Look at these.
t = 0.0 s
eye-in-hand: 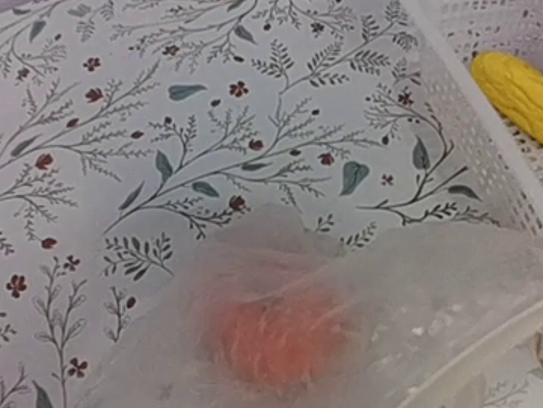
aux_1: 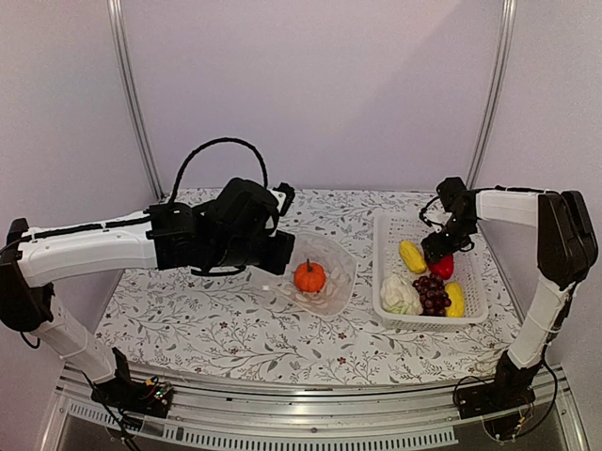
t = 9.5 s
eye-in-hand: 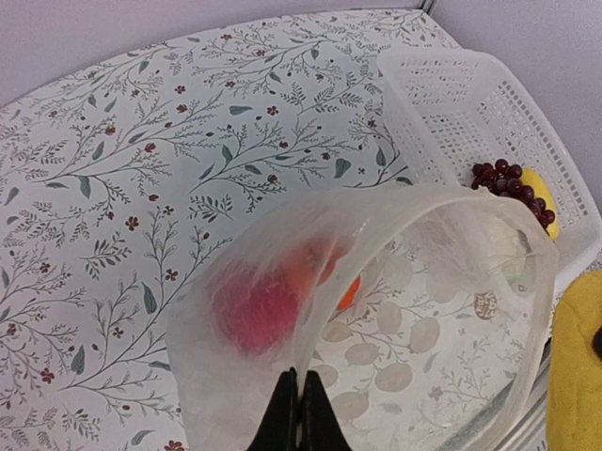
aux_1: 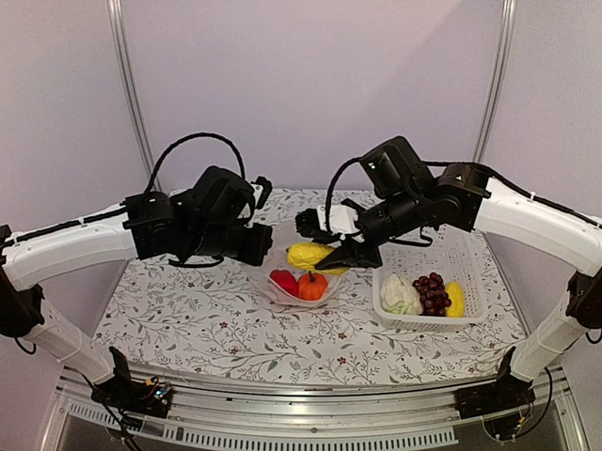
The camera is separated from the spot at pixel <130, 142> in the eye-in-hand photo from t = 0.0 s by 40.2 cm.
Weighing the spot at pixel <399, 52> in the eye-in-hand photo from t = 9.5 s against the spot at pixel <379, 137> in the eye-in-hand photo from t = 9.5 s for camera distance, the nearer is the spot at pixel <399, 52> in the eye-in-hand photo from t = 9.5 s.
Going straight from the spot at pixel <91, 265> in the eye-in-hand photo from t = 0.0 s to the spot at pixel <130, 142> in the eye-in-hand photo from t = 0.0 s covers 10.6 cm.
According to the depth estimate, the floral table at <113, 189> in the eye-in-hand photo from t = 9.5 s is 34.7 cm from the camera.
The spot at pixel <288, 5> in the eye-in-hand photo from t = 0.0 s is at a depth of 48.7 cm.
